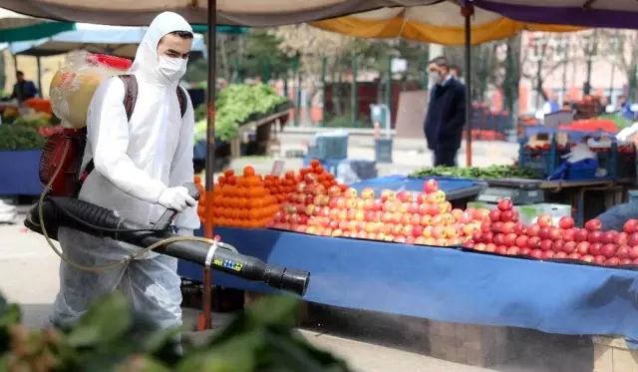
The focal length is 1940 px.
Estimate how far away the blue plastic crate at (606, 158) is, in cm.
1990.6
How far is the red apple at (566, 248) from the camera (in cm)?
1143.0
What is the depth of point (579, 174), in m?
19.141
